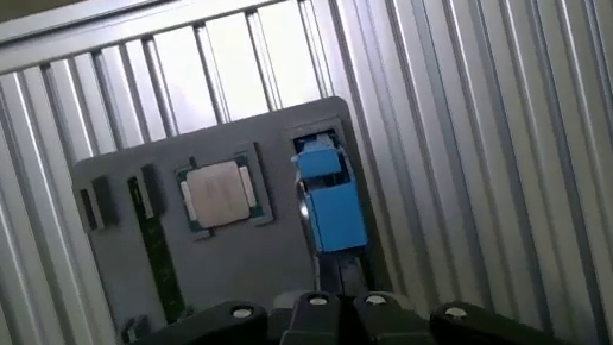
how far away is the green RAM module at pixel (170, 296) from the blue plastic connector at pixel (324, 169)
Around 201 mm.
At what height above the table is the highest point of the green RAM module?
Around 25 mm.
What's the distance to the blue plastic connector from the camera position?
Around 181 mm.
